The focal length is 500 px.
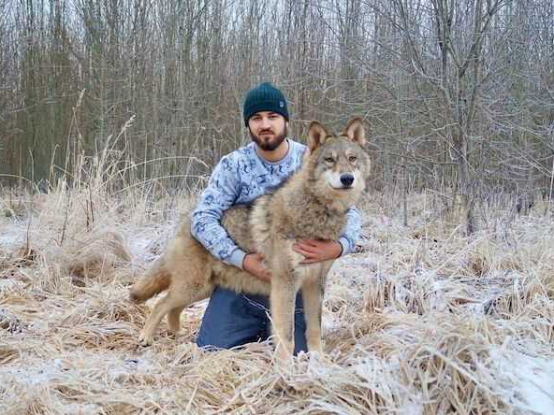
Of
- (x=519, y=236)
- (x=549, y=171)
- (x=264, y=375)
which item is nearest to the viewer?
(x=264, y=375)

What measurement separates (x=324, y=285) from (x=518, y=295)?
1.35m

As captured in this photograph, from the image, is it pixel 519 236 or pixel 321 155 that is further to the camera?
pixel 519 236

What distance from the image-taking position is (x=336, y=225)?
10.6 feet

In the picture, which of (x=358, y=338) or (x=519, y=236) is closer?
(x=358, y=338)

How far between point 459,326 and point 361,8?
7.96 meters

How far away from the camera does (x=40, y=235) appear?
202 inches

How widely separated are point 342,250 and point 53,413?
1.88m

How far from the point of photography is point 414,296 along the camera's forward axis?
388 cm

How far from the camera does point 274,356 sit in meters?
2.70

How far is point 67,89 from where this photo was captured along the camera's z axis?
1233 cm

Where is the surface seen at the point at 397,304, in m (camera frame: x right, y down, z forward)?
(0.94, 0.76, 3.87)

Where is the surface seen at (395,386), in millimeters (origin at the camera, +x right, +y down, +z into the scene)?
(534, 808, 2237)

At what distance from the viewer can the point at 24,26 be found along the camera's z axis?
41.5 feet

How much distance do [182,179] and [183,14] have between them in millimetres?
4266

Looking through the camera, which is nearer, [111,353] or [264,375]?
[264,375]

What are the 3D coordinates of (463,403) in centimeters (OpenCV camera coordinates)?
(82, 86, 218)

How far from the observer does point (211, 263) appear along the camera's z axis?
11.7 ft

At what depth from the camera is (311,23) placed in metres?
9.99

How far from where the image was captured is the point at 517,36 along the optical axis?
645 centimetres

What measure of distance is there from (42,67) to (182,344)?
11.3 metres

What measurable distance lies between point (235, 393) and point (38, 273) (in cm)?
285

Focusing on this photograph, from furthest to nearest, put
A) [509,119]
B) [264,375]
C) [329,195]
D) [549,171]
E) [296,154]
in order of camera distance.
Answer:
[509,119] > [549,171] > [296,154] > [329,195] > [264,375]
